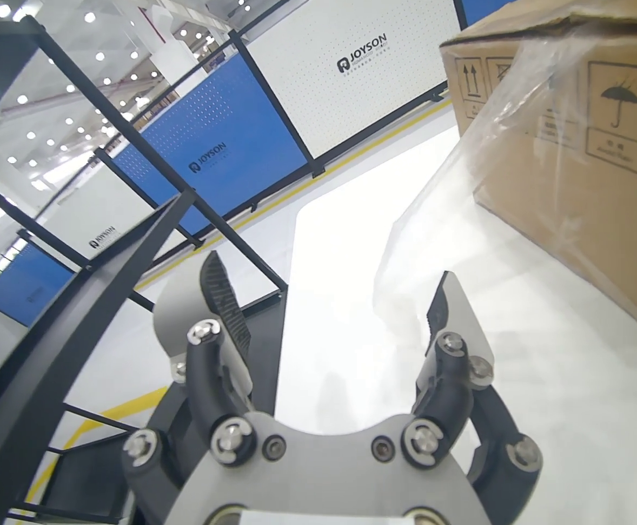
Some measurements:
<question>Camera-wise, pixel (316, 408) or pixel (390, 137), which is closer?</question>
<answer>Pixel (316, 408).</answer>
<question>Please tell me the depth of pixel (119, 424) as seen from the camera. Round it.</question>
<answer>About 4 ft.</answer>
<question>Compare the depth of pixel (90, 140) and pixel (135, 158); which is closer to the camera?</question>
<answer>Pixel (135, 158).</answer>
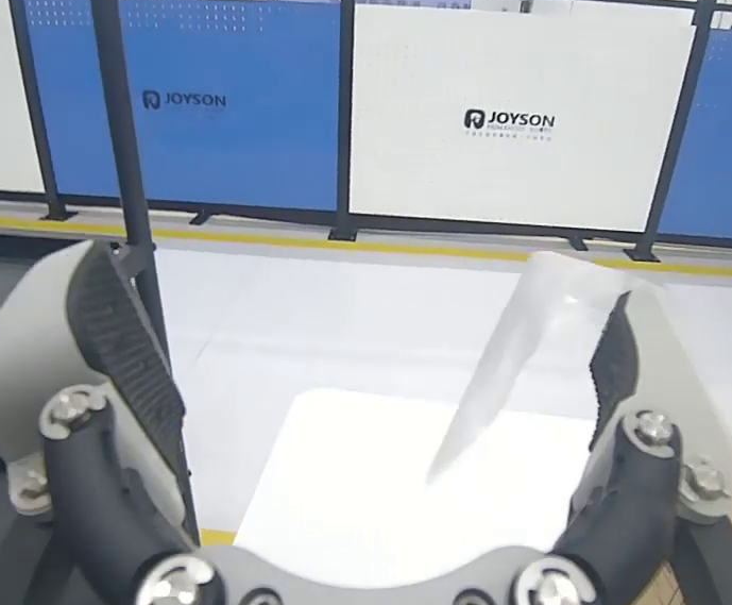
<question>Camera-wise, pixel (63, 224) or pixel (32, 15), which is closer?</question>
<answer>Pixel (32, 15).</answer>
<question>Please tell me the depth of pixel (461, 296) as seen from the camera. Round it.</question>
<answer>About 7 ft.</answer>
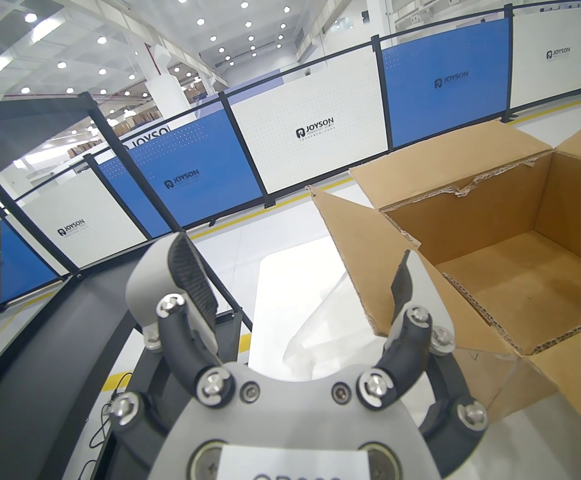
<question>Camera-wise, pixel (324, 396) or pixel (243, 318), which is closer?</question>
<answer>Pixel (324, 396).</answer>
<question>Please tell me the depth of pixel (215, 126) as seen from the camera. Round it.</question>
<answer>About 7 ft.</answer>
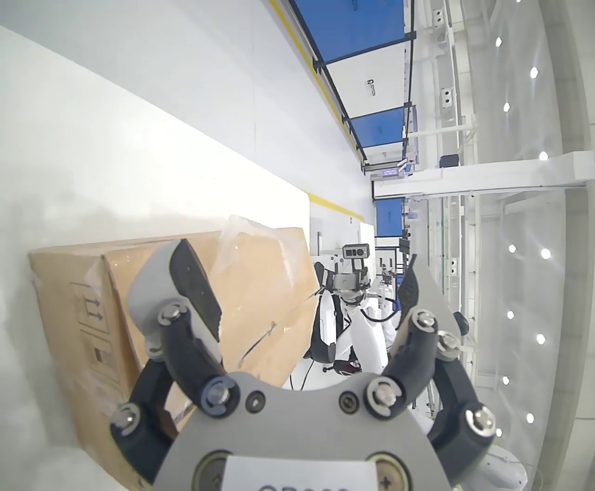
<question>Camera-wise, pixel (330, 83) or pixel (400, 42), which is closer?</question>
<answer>Pixel (400, 42).</answer>
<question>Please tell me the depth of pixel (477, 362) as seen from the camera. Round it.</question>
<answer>About 18 ft.</answer>
